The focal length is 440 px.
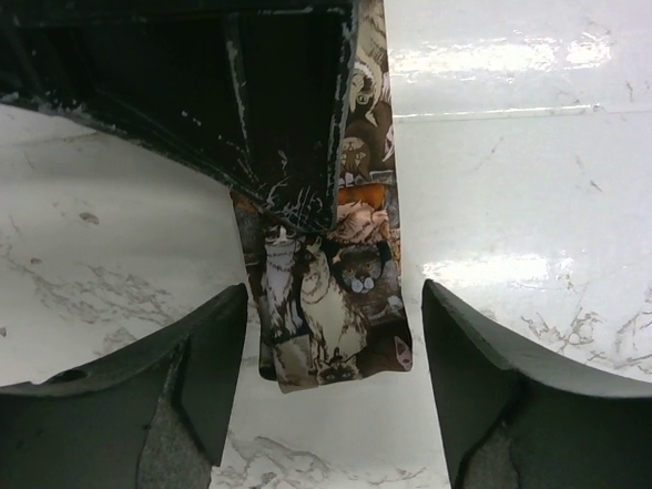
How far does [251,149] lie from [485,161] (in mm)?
91

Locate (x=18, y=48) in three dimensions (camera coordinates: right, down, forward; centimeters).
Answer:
(-5.5, -3.5, 7.8)

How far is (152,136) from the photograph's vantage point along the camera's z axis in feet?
0.34

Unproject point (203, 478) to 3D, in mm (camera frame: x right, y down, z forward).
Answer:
(-30, 57, 107)

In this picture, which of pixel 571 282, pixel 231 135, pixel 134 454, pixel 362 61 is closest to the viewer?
pixel 134 454

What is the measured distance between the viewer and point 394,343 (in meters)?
0.14

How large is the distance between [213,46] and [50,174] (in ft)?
0.36

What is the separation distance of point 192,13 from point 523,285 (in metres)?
0.15

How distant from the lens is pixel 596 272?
165 mm

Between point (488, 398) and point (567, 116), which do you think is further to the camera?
point (567, 116)

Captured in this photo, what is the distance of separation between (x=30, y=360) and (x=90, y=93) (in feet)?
0.44

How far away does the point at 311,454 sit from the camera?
7.18 inches

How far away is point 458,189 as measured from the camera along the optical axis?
0.16 metres

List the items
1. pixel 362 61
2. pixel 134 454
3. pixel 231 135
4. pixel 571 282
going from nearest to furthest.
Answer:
pixel 134 454, pixel 231 135, pixel 362 61, pixel 571 282

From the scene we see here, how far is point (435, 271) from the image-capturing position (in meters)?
0.17

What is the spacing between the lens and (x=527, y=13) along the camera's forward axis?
149 millimetres

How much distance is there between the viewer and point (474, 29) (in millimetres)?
150

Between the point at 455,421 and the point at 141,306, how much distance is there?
0.404ft

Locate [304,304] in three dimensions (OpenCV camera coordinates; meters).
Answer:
(-0.007, 0.019, 0.142)

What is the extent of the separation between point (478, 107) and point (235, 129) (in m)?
0.09

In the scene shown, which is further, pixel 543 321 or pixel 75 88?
pixel 543 321

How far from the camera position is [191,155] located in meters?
0.11

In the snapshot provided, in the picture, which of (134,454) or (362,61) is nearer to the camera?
(134,454)
